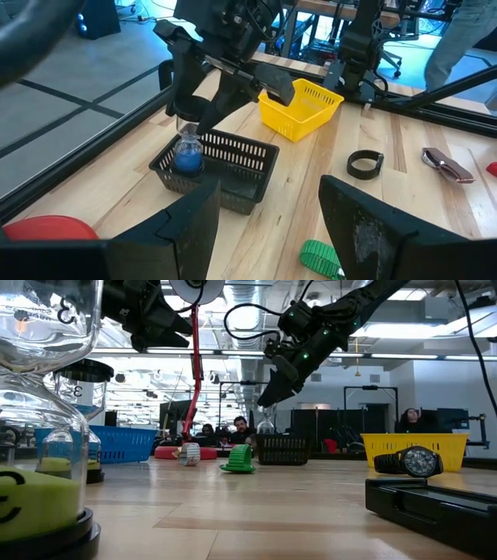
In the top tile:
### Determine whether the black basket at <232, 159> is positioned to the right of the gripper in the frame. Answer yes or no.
no

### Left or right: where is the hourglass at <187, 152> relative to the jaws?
left

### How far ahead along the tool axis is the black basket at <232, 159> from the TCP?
10.9 in

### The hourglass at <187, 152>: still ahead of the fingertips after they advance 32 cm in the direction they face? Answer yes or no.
no

